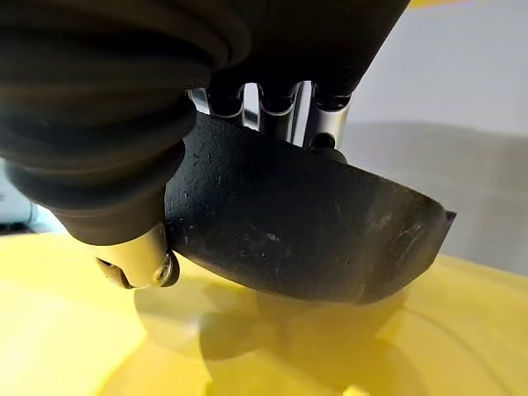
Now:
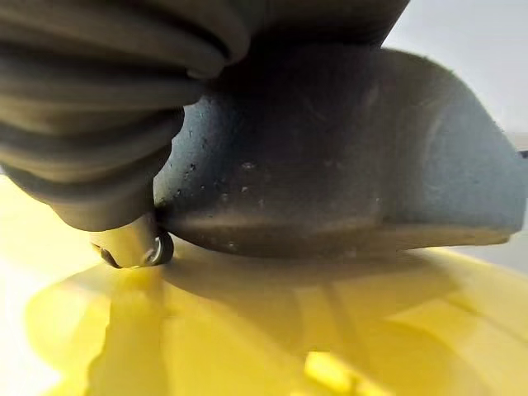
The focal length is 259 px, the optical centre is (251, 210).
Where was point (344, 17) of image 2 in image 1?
on the gripper
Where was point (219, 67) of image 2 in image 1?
on the gripper
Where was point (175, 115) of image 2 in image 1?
on the gripper
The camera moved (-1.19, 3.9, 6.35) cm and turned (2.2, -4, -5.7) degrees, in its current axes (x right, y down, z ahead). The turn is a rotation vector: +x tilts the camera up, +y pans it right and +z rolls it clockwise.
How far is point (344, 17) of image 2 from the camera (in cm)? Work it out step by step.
Match in image 1: it moves with the camera, so can't triangulate
Estimated depth ~ 6.2 cm
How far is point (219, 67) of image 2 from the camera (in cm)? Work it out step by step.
Match in image 1: it moves with the camera, so can't triangulate
Estimated depth ~ 5.7 cm
